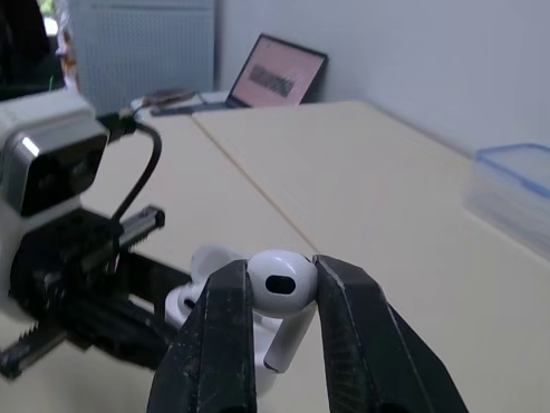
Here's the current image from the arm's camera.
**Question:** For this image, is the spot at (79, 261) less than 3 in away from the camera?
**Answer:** Nope

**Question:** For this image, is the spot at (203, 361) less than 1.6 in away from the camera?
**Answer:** Nope

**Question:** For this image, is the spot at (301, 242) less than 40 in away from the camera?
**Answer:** Yep

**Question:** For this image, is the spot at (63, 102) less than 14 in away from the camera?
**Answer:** Yep

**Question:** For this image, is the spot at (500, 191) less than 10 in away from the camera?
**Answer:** Nope

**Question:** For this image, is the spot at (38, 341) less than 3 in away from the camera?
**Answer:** Nope

